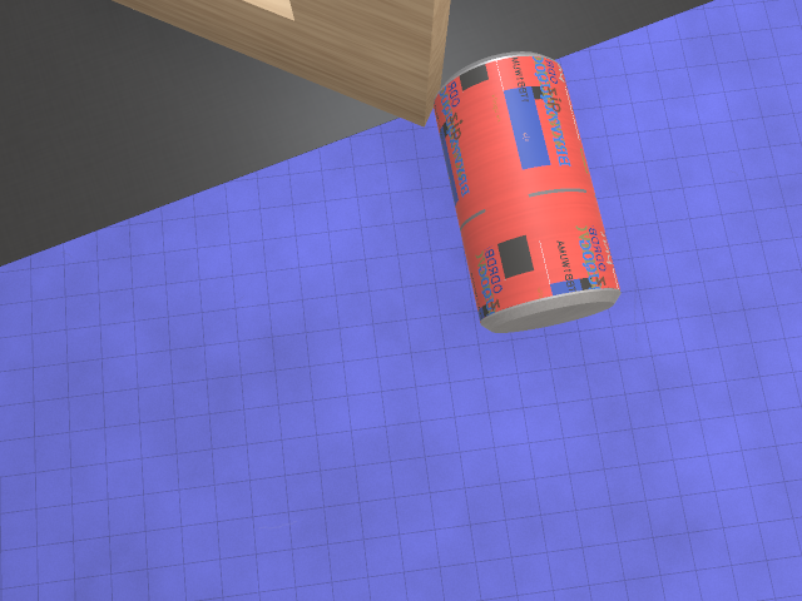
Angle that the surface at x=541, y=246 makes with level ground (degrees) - 8°
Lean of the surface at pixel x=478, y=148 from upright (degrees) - 50°
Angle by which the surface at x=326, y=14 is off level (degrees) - 90°
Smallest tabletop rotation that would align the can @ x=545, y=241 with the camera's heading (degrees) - 12°
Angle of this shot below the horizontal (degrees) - 78°
